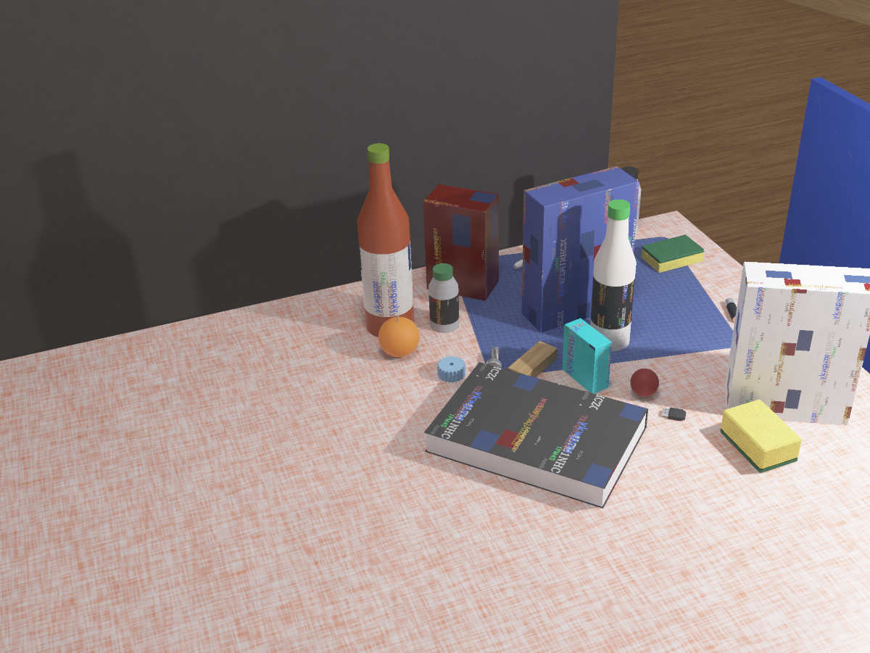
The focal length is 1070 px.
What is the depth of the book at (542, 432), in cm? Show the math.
Real size ~ 25.4 cm
Endpoints: (447, 402), (628, 459)
Apparent size = sqrt((628 - 447)**2 + (459 - 402)**2) = 190 px
Distance = focal length * real size / apparent size = 1070 * 25.4 / 190 = 143.0 cm
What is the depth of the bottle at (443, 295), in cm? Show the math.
Real size ~ 10.9 cm
Endpoints: (443, 263), (443, 332)
Apparent size = 332 - 263 = 69 px
Distance = focal length * real size / apparent size = 1070 * 10.9 / 69 = 169.0 cm
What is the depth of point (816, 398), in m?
1.428
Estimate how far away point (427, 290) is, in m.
1.754
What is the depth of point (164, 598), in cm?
123.6
